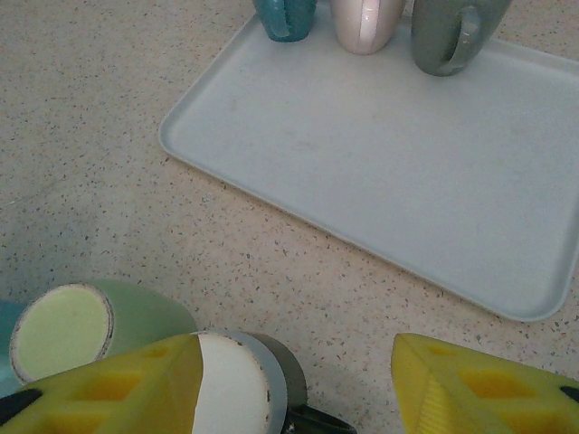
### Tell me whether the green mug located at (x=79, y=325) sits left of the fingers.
yes

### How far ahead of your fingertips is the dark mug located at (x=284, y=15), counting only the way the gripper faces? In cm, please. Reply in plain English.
About 29.7 cm.

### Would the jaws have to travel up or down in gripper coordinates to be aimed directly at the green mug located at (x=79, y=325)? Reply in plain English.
Move down.

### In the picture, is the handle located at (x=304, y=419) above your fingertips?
No.

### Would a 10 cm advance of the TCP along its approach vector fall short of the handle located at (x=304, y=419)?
no

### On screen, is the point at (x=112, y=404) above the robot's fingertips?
No.

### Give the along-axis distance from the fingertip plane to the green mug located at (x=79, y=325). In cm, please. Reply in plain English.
7.6 cm in the pointing direction.

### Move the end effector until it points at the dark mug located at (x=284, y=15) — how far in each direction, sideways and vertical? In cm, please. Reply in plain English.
It needs 0.8 cm left and 9.8 cm up.

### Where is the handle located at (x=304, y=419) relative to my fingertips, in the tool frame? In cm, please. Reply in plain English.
Go 0.6 cm right, 11.4 cm down and 5.8 cm forward.

